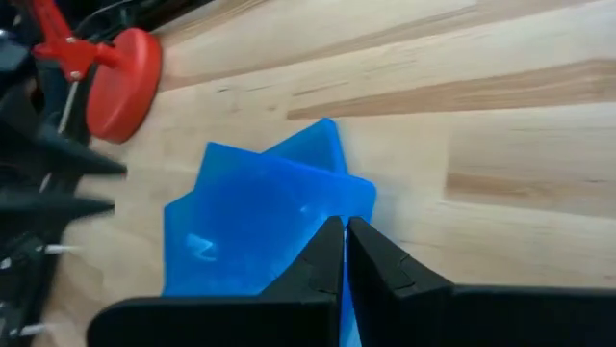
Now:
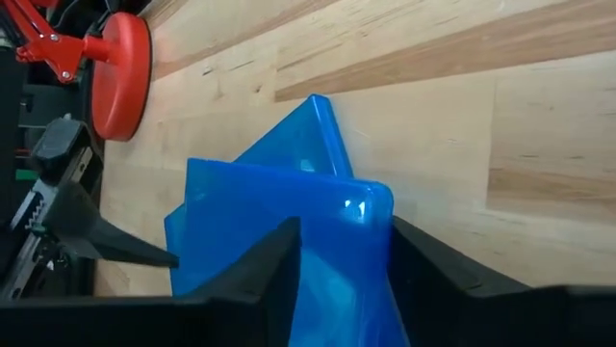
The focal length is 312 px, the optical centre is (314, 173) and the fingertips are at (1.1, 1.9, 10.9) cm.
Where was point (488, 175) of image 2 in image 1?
[446, 179]
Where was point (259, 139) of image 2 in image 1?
[276, 144]
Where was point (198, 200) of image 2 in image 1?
[211, 183]
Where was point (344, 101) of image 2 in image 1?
[346, 124]
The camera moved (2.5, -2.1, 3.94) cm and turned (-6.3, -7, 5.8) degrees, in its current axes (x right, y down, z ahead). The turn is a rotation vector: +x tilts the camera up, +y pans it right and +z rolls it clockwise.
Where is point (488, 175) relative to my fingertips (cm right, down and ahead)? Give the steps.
Same point in image 1: (446, 179)
Lens distortion: small
Without the rotation = (446, 179) rotated by (6.3, 7, -5.8) degrees = (493, 128)
Disparity in y = 128 − 175 = -47 px
Pixels from centre = 128 − 173 = -45 px
Depth = (focal length × move down − pixels from centre × move ahead) ÷ disparity = (312 × (-2.1) − (-45) × 3.94) ÷ (-47) = (-655.2 − (-177.3)) ÷ (-47) = -477.9 ÷ (-47) = 10.2 cm
Right of the camera = (x − centre x) × depth ÷ focal length = (488 − 314) × 10.2 ÷ 312 = 5.7 cm
Down from the camera = (y − centre y) × depth ÷ focal length = (175 − 173) × 10.2 ÷ 312 = 0.1 cm
From the fingertips = (right, down, depth) − fingertips = (5.7, 0.1, 10.2) − (1.1, 1.9, 10.9) = (4.6, -1.8, -0.7) cm
Between the fingers? no
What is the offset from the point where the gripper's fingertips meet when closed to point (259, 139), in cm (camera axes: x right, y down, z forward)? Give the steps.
Same point in image 1: (276, 144)
Lens distortion: small
Without the rotation = (276, 144) rotated by (6.3, 7, -5.8) degrees = (309, 111)
Disparity in x = 309 − 259 = 50 px
Pixels from centre = 309 − 314 = -5 px
Depth = (focal length × move right − pixels from centre × move ahead) ÷ disparity = (312 × 2.5 − (-5) × 3.94) ÷ 50 = (780 − (-19.7)) ÷ 50 = 799.7 ÷ 50 = 16.0 cm
Right of the camera = (x − centre x) × depth ÷ focal length = (259 − 314) × 16.0 ÷ 312 = -2.8 cm
Down from the camera = (y − centre y) × depth ÷ focal length = (139 − 173) × 16.0 ÷ 312 = -1.7 cm
From the fingertips = (right, down, depth) − fingertips = (-2.8, -1.7, 16.0) − (1.1, 1.9, 10.9) = (-3.9, -3.6, 5.1) cm
Between the fingers? no
